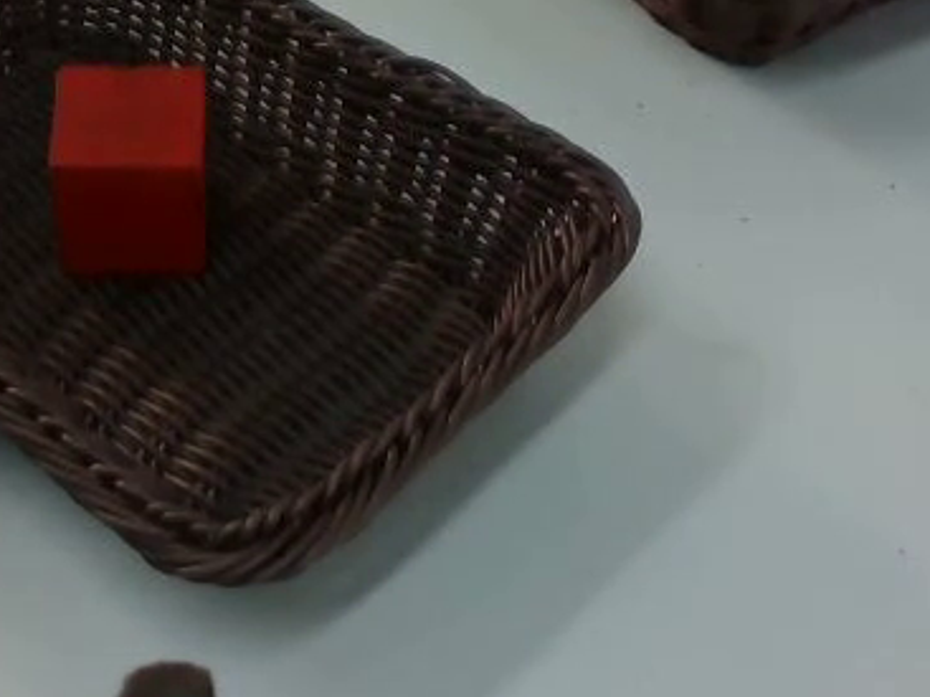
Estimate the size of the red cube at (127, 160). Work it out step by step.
True span ≈ 6.6 cm
Edges: (127, 69), (127, 272)
Apparent span = 272 − 69 = 203 px
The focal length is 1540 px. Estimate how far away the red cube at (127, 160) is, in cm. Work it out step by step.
Depth = focal length × true span / apparent span = 1540 × 6.6 / 203 = 50.1 cm
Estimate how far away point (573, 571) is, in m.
0.450
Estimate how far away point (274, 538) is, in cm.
38.7
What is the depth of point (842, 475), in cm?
47.3
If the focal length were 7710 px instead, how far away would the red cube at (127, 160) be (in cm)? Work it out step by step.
Depth = focal length × true span / apparent span = 7710 × 6.6 / 203 = 250.7 cm
